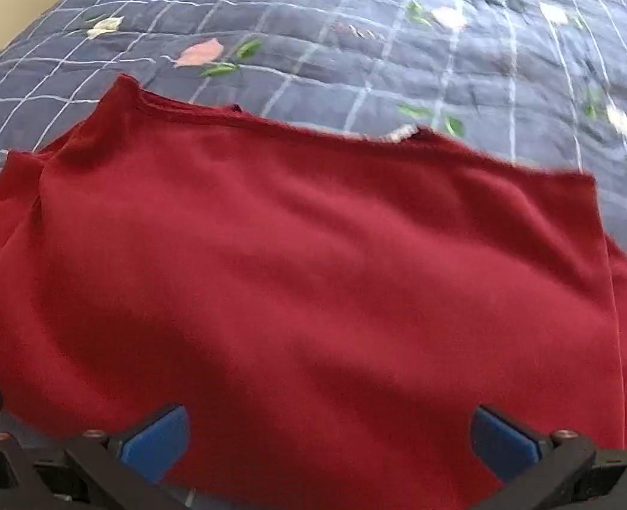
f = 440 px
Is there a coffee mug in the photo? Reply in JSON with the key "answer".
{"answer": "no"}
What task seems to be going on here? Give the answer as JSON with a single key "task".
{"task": "handling or folding a piece of red fabric on a bed"}
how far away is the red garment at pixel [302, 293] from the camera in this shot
23.3 centimetres.
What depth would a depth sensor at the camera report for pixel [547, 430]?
18.8 centimetres.
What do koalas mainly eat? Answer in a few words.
Eucalyptus leaves.
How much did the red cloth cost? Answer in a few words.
Can't tell from the photo.
